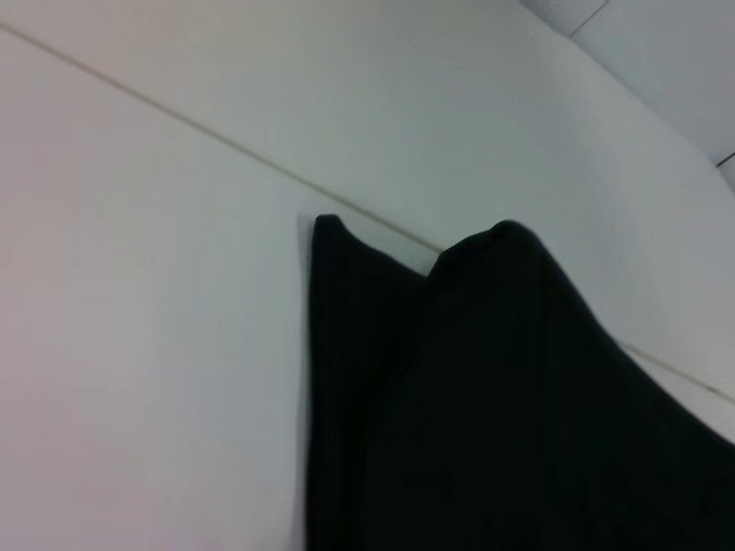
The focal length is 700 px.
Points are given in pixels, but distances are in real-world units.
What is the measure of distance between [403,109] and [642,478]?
267 millimetres

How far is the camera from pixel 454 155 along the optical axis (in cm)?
47.7

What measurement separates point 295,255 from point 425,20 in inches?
14.57

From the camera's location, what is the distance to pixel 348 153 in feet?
1.259

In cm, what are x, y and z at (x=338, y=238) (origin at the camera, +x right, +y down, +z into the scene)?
(-1.0, -2.0, 32.4)

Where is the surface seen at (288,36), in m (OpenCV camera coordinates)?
(-0.042, -0.145, 0.417)

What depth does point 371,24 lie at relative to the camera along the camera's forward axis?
0.513 meters

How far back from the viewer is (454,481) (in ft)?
0.928

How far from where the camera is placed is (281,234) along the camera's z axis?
1.009 feet

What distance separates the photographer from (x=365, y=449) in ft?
0.856

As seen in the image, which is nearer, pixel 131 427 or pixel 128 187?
pixel 131 427

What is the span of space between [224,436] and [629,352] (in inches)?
13.00

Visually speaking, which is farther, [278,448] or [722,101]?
[722,101]

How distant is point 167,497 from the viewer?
8.00 inches

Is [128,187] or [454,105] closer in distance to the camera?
[128,187]

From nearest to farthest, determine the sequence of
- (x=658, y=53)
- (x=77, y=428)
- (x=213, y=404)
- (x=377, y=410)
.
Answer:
(x=77, y=428) < (x=213, y=404) < (x=377, y=410) < (x=658, y=53)

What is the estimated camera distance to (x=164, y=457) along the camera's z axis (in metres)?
0.210

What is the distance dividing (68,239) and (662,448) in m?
0.345

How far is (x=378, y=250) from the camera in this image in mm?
341

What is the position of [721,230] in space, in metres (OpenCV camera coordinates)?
(0.451, -0.063, 0.881)

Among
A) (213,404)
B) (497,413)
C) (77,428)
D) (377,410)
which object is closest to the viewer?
(77,428)

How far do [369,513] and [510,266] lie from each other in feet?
0.696

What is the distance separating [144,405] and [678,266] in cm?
58.4
